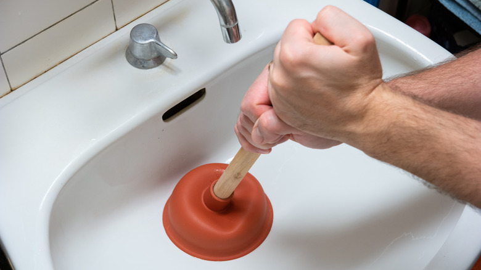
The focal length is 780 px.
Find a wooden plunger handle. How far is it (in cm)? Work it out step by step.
Location: (245, 156)
Edge pixels: (218, 197), (323, 36)
Span in pixels = √((323 − 218)² + (197 − 36)²) = 192 px
Actual span ≈ 21.2 cm
Depth = focal length × actual span / span in pixels = 780 × 21.2 / 192 = 86.1 cm
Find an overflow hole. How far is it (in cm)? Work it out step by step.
Location: (184, 105)
Edge pixels: (162, 119), (205, 91)
Span in pixels = √((205 − 162)² + (119 − 91)²) = 51 px
Actual span ≈ 6.3 cm
Depth = focal length × actual span / span in pixels = 780 × 6.3 / 51 = 96.4 cm
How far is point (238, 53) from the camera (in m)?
0.948
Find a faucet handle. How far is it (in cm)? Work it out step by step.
Location: (147, 47)
Edge pixels: (131, 31), (161, 63)
Span in pixels = √((161 − 131)² + (63 − 31)²) = 44 px
Actual span ≈ 5.1 cm
Depth = focal length × actual span / span in pixels = 780 × 5.1 / 44 = 90.4 cm
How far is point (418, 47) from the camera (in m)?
0.959
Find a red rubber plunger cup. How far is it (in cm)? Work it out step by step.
Location: (217, 213)
Edge pixels: (171, 239), (260, 185)
Span in pixels = √((260 − 171)² + (239 − 185)²) = 104 px
Actual span ≈ 12.5 cm
Depth = focal length × actual span / span in pixels = 780 × 12.5 / 104 = 93.8 cm
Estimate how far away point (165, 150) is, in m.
0.957
